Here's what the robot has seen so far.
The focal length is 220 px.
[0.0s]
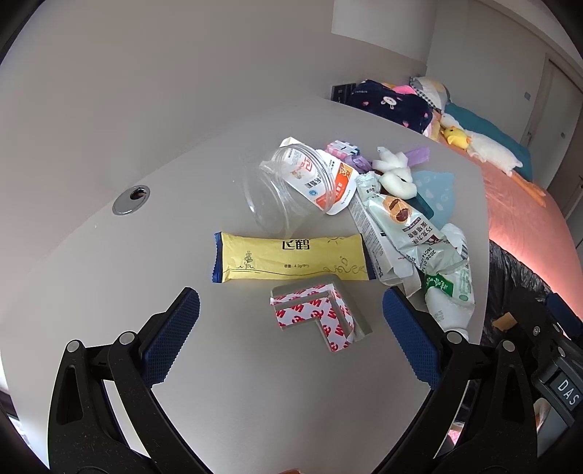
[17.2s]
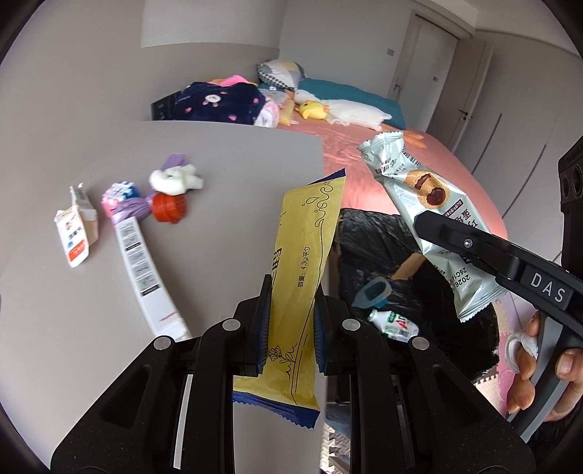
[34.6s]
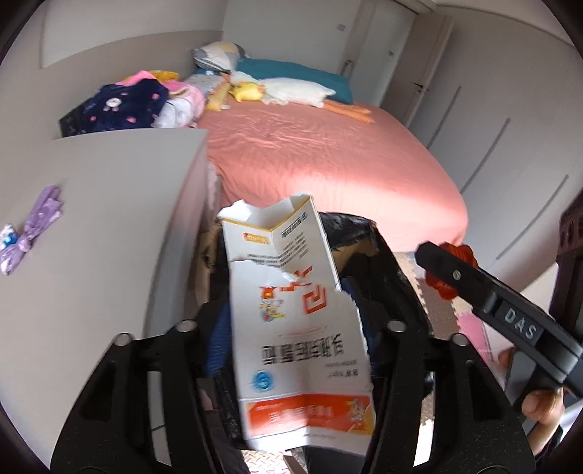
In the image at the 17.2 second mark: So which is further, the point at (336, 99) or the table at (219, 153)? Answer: point at (336, 99)
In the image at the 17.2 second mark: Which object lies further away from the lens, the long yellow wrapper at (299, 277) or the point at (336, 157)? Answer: point at (336, 157)
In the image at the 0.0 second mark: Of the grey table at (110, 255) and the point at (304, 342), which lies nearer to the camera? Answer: point at (304, 342)
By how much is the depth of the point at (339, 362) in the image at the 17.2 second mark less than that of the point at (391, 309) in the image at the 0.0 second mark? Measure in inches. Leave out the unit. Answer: 1.2
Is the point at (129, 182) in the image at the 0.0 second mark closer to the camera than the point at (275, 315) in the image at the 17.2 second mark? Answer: nope
